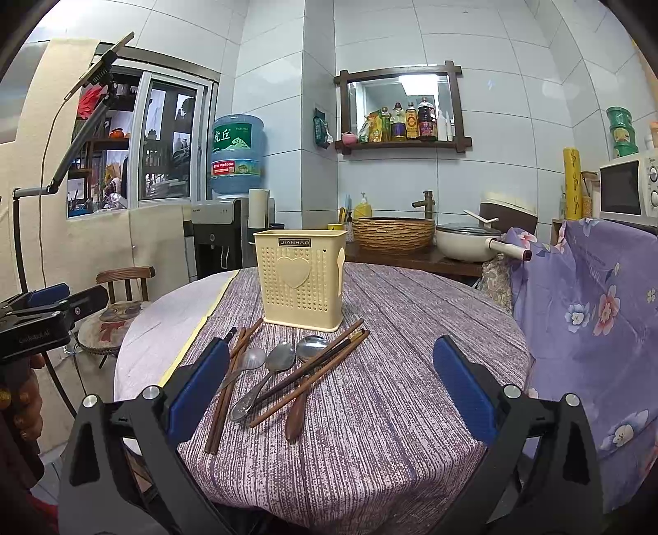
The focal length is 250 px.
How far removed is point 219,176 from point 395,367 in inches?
41.96

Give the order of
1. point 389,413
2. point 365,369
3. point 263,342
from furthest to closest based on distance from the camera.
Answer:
point 263,342
point 365,369
point 389,413

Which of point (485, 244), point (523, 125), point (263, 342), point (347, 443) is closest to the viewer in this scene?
point (347, 443)

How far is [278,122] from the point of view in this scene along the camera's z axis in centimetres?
110.4

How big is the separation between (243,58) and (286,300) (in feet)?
5.225

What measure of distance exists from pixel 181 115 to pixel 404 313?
1.391m

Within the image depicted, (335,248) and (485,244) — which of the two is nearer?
(335,248)

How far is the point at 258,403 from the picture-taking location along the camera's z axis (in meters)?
0.227

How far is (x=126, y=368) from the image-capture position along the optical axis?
0.793ft

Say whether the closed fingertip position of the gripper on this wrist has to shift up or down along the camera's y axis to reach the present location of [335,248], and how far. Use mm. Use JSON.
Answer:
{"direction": "up", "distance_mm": 61}

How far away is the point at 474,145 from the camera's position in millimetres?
1075

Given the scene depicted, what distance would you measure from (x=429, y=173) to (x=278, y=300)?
3.819ft

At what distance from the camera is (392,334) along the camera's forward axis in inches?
14.95

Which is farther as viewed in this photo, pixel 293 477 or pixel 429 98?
pixel 429 98

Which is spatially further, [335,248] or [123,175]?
[123,175]

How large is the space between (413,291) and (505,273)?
18.44 inches

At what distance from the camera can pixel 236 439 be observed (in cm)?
17.7

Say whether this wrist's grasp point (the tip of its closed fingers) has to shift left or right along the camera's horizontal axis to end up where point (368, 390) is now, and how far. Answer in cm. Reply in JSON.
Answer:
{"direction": "right", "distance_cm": 4.2}

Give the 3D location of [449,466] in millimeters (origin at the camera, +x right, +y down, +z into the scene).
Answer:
(100, 167, 143)

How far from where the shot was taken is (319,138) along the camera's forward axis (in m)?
1.156

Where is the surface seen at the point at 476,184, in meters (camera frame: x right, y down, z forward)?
(0.773, -0.426, 1.120)

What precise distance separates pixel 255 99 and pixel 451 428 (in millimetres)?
1522

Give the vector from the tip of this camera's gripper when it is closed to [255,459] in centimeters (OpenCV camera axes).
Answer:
(-6.3, 12.4, 2.8)

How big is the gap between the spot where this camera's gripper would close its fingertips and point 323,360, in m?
0.189

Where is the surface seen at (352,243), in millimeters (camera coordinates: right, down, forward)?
(118, -120, 1317)

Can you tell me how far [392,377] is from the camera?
10.75 inches

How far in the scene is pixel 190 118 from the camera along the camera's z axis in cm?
104.8
